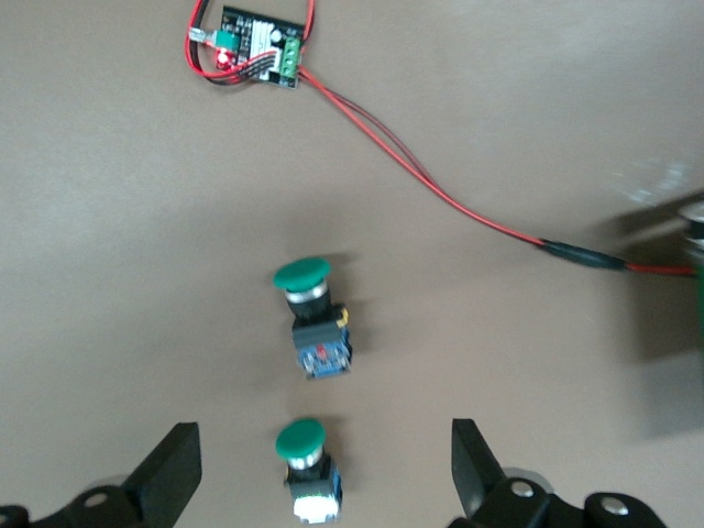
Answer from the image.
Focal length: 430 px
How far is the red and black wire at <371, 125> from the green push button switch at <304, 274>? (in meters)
0.103

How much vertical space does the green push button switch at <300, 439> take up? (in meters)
0.034

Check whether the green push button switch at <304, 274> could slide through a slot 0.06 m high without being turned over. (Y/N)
Y

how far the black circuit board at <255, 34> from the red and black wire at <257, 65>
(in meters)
0.016

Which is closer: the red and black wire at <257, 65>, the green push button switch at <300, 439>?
red and black wire

